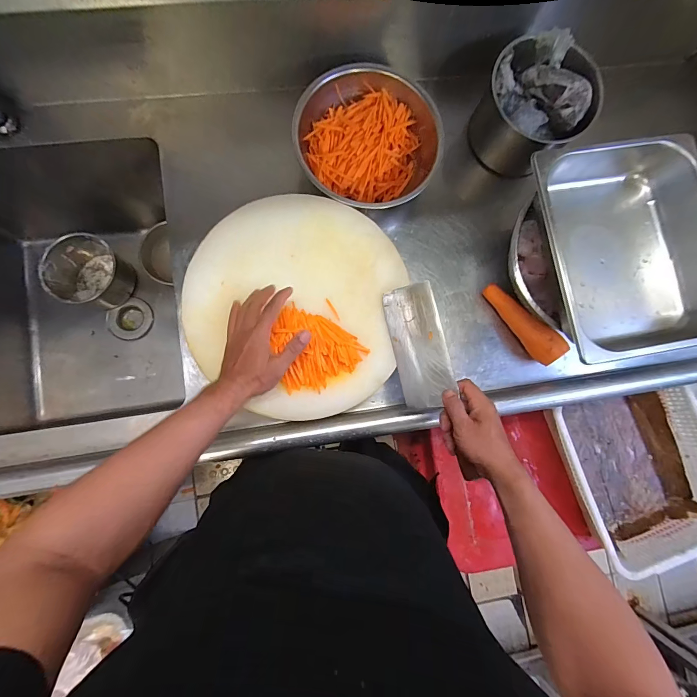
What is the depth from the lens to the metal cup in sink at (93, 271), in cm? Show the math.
Edges: (37, 271), (136, 271)
Actual size across the view ≈ 24.6 cm
Size in pixels = 136 - 37 = 99 px
Focal length ≈ 350 px
Depth = focal length · actual size / size in pixels = 350 · 24.6 / 99 = 87.0 cm
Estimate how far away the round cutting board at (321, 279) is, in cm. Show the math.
Edges: (183, 282), (409, 282)
Actual size across the view ≈ 35.9 cm
Size in pixels = 409 - 183 = 226 px
Depth = focal length · actual size / size in pixels = 350 · 35.9 / 226 = 55.6 cm
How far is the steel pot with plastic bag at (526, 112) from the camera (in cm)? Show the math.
Edges: (470, 149), (590, 56)
Actual size across the view ≈ 26.9 cm
Size in pixels = √((590 - 470)² + (149 - 56)²) = 152 px
Depth = focal length · actual size / size in pixels = 350 · 26.9 / 152 = 61.9 cm
